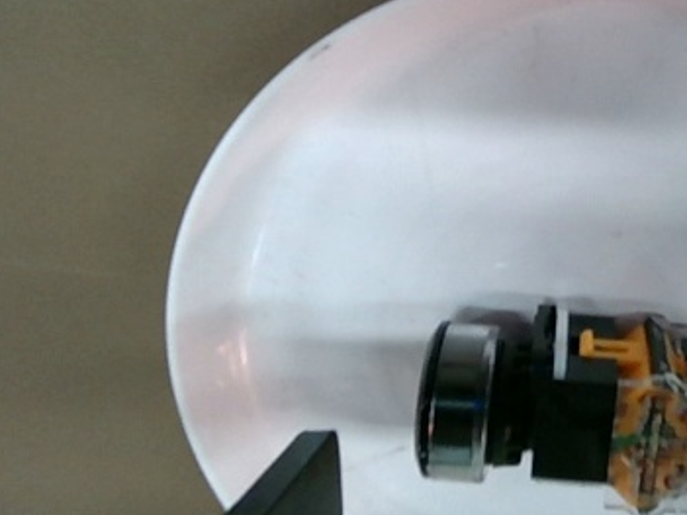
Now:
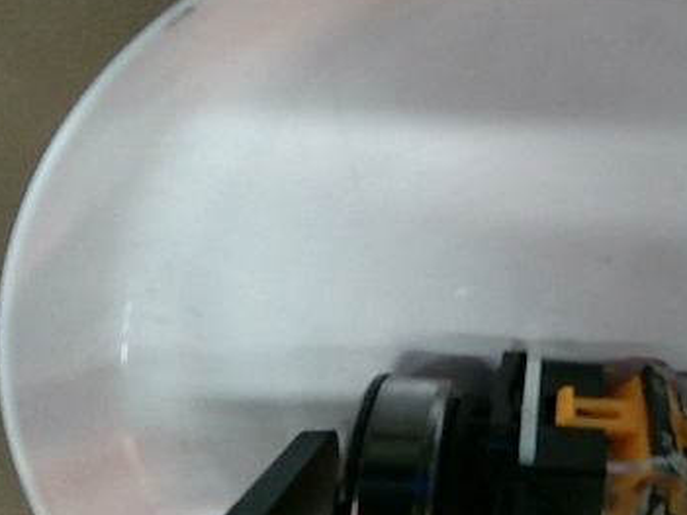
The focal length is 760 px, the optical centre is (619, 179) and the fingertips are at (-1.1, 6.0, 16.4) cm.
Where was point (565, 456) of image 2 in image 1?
[587, 374]
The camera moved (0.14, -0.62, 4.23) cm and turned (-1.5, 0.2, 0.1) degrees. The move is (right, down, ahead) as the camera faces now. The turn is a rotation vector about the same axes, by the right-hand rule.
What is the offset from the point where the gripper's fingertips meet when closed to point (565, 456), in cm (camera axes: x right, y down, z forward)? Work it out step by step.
Same point in image 1: (587, 374)
Lens distortion: small
Without the rotation = (587, 374) rotated by (1.5, -0.2, -0.1) degrees = (585, 353)
Disparity in y = 353 - 456 = -103 px
Pixels from centre = 353 - 179 = 174 px
Depth = (focal length * move down - pixels from centre * move ahead) / disparity = (760 * (-0.62) - 174 * 4.23) / (-103) = (-471.2 - 736.02) / (-103) = -1207.22 / (-103) = 11.7 cm
Right of the camera = (x - centre x) * depth / focal length = (565 - 619) * 11.7 / 760 = -0.8 cm
Down from the camera = (y - centre y) * depth / focal length = (456 - 179) * 11.7 / 760 = 4.3 cm
From the fingertips = (right, down, depth) - fingertips = (-0.8, 4.3, 11.7) - (-1.1, 6.0, 16.4) = (0.3, -1.7, -4.7) cm
Is that point where the fingertips would close? no
